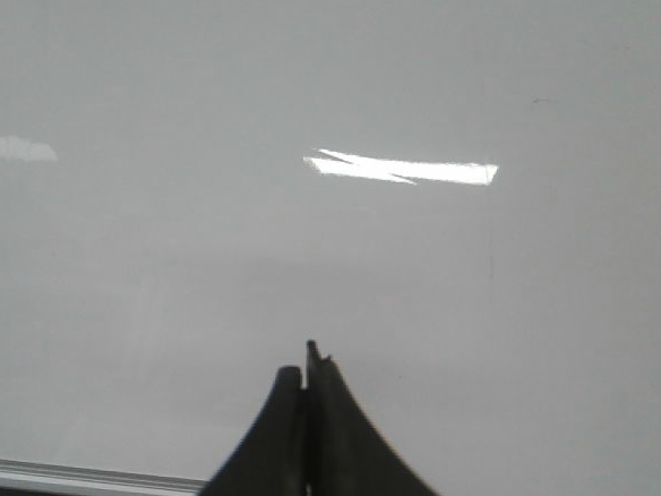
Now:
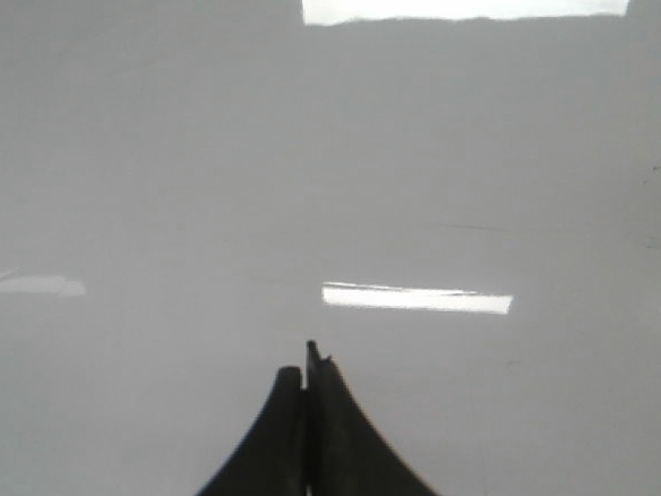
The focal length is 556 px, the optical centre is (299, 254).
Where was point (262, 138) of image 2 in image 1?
out of view
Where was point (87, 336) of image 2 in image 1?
[4, 81]
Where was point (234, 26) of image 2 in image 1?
out of view
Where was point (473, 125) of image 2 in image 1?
out of view
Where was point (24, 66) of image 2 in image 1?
out of view
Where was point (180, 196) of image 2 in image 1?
out of view
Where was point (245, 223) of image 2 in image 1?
out of view
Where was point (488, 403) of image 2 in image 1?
[506, 155]
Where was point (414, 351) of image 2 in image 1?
[419, 93]
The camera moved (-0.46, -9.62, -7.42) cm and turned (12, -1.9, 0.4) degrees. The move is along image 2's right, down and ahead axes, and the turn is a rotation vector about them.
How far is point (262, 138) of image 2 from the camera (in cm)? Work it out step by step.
Match in image 1: out of view, so can't triangulate
Depth by eye ≈ 44.2 cm
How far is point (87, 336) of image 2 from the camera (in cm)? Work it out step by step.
Match in image 1: (4, 81)
Lens distortion: small
With the camera's turn undone = (4, 81) rotated by (-12, 1.9, -0.4) degrees = (38, 206)
Disparity in y = 206 - 336 = -130 px
Pixels from centre = 206 - 254 = -48 px
Depth = (focal length · move down - pixels from centre · move ahead) / disparity = (556 · (-9.62) - (-48) · (-7.42)) / (-130) = (-5348.72 - 356.16) / (-130) = -5704.88 / (-130) = 43.9 cm
